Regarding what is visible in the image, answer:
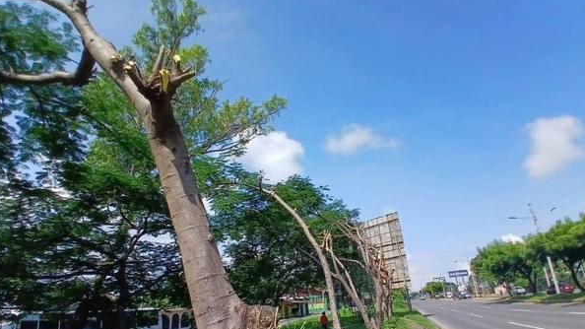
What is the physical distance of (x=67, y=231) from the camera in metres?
8.86

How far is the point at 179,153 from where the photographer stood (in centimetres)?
205

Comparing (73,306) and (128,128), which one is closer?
(128,128)

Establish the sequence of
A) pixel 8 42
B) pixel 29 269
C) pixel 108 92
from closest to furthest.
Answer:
pixel 8 42, pixel 108 92, pixel 29 269

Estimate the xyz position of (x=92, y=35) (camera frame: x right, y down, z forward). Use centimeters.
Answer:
(-120, -77, 248)

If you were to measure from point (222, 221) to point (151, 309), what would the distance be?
3.76 metres

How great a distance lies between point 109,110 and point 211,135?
764 cm

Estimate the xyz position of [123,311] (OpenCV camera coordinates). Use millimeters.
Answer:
(-4248, 3702, 10416)

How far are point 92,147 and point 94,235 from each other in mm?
2473

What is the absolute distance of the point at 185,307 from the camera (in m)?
12.3

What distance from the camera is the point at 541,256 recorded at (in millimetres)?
27491

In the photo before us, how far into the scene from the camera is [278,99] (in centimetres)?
1542

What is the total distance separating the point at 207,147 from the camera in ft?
45.8

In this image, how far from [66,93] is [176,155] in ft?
16.4

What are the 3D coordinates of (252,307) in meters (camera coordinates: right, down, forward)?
(-0.18, 0.63, 1.82)

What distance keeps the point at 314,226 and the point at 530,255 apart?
2369 centimetres

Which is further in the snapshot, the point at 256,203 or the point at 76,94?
the point at 256,203

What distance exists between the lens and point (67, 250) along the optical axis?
9.48 meters

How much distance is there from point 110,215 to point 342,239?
8186 millimetres

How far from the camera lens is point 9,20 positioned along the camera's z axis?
5.49 meters

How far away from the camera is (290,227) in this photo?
1295 centimetres

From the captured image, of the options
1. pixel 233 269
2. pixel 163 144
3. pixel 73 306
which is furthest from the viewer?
pixel 233 269

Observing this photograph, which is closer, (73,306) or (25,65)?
(25,65)
